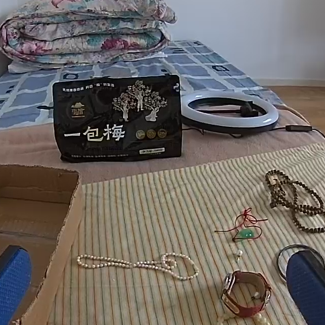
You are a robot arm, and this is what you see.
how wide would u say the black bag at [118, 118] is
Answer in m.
Around 0.150 metres, I'd say.
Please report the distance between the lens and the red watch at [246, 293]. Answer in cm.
Close to 33.2 centimetres.
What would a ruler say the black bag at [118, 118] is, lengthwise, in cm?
I make the black bag at [118, 118] about 23.3 centimetres.
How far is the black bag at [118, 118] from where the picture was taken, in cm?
Close to 56.1 centimetres.
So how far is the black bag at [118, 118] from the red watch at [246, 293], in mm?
~369 millimetres
